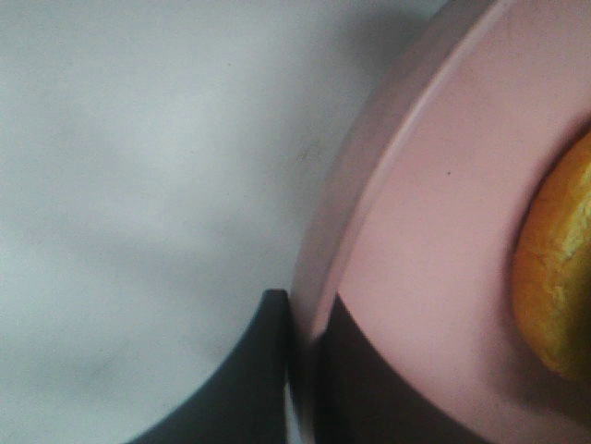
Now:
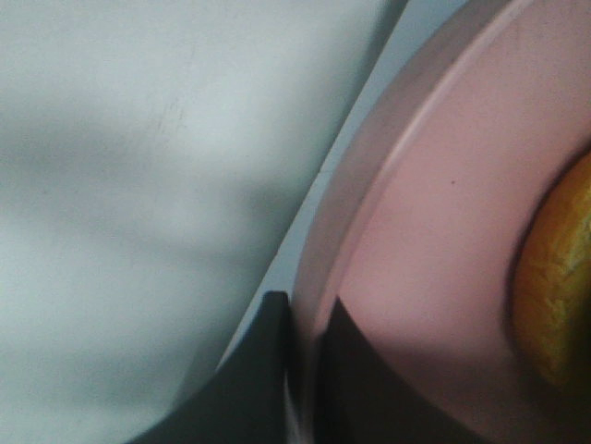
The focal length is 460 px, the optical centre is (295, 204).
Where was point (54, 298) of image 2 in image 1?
[214, 258]
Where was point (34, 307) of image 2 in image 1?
[200, 263]
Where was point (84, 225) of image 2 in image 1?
[245, 207]
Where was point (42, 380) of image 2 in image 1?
[191, 322]
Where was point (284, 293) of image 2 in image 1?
on the gripper
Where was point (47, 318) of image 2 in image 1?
[206, 273]
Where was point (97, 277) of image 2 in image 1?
[243, 247]
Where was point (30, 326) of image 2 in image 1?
[194, 277]
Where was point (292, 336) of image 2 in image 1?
on the gripper
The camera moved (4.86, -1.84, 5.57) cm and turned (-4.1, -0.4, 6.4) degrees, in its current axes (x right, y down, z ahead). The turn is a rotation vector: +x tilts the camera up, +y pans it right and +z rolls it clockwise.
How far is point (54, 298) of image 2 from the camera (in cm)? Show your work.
Match in image 1: (214, 258)
Lens distortion: small
Without the rotation = (214, 258) rotated by (4.1, 0.4, -6.4) degrees = (222, 233)
Shift in x = 222 - 54 = 168 px
Pixels from centre = 222 - 295 = -73 px
Depth = (focal length × move right - pixels from centre × move ahead) / shift = (460 × 4.86 - (-73) × 5.57) / 168 = (2235.6 - (-406.61)) / 168 = 2642.21 / 168 = 15.7 cm
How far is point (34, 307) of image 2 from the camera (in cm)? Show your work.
Match in image 1: (200, 263)
Lens distortion: small
Without the rotation = (200, 263) rotated by (4.1, 0.4, -6.4) degrees = (209, 240)
Shift in x = 209 - 34 = 175 px
Pixels from centre = 209 - 295 = -86 px
Depth = (focal length × move right - pixels from centre × move ahead) / shift = (460 × 4.86 - (-86) × 5.57) / 175 = (2235.6 - (-479.02)) / 175 = 2714.62 / 175 = 15.5 cm
